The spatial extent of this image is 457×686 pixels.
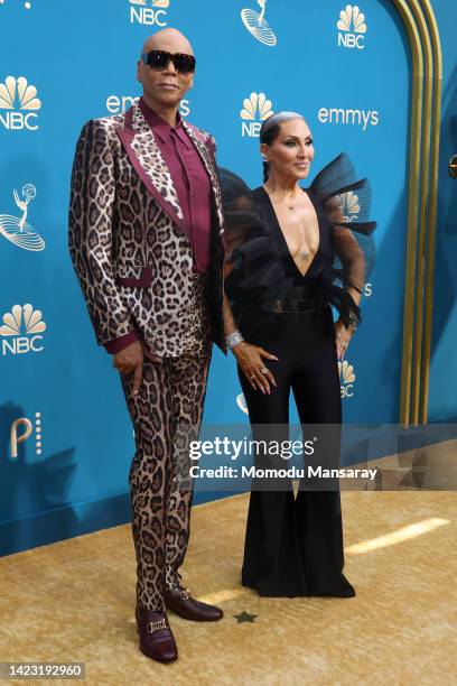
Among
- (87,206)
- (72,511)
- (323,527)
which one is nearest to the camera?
(87,206)

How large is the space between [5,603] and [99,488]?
28.1 inches

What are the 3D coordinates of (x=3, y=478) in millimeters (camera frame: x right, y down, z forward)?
(-824, 495, 3104)

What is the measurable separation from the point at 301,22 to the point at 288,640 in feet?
8.32

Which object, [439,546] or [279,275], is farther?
[439,546]

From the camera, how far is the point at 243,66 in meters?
3.50

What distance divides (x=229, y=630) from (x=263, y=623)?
0.11 metres

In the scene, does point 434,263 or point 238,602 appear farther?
point 434,263

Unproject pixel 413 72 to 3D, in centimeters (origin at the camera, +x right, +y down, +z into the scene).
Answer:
(88, -129, 404)

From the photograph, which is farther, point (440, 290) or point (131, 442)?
point (440, 290)

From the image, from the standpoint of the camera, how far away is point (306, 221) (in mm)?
2633

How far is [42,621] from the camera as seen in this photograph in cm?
262

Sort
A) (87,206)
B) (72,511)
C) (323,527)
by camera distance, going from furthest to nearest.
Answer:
(72,511)
(323,527)
(87,206)

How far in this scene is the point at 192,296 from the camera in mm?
2402

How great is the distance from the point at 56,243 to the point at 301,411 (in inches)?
43.7

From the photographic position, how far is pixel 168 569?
8.71 feet

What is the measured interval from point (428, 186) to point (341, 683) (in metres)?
2.61

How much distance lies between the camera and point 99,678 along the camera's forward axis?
230cm

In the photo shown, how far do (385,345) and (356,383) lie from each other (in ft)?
0.86

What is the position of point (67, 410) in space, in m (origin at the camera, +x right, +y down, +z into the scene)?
(-0.62, 0.26, 3.24)

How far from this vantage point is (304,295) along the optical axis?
265cm

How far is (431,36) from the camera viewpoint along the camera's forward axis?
4059 mm

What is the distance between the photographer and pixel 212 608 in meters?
2.66
